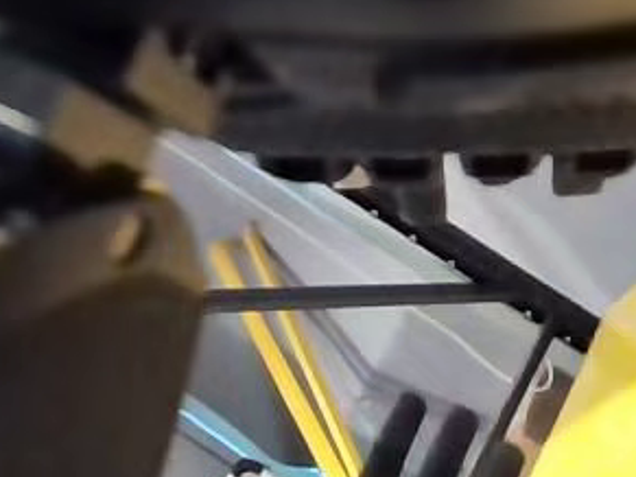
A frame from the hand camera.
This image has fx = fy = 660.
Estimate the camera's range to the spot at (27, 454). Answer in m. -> I'd estimate 0.054m.
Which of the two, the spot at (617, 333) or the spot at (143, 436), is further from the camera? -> It's the spot at (617, 333).
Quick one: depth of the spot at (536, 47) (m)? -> Maybe 0.054m.
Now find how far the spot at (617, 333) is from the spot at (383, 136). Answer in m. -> 0.563m
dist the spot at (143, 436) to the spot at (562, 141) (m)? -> roughly 0.053m
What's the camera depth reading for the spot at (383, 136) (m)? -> Its depth is about 0.070m.
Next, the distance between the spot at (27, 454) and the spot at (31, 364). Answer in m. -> My estimate is 0.008m.
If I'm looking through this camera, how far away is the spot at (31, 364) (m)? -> Maybe 0.053m.
